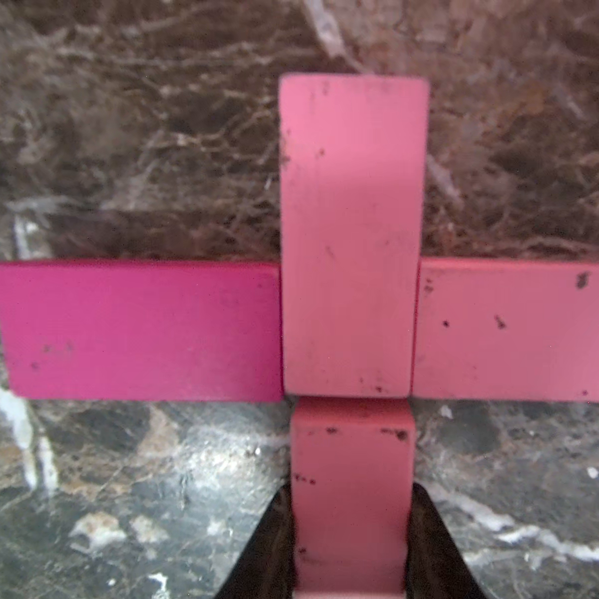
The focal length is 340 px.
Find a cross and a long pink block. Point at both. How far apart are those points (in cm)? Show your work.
Cross: pixel (359, 327), depth ≈ 7.2 cm
Long pink block: pixel (352, 121), depth ≈ 6.4 cm
Gap across the image ≈ 3.7 cm
Depth gap = 7.2 - 6.4 = 0.8 cm
Straight-line distance = sqrt(gap across the image^2 + depth gap^2) = sqrt(3.7^2 + 0.8^2) = 3.8 cm
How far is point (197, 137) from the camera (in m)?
0.08
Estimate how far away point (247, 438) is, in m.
0.09
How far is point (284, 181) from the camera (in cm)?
6.7
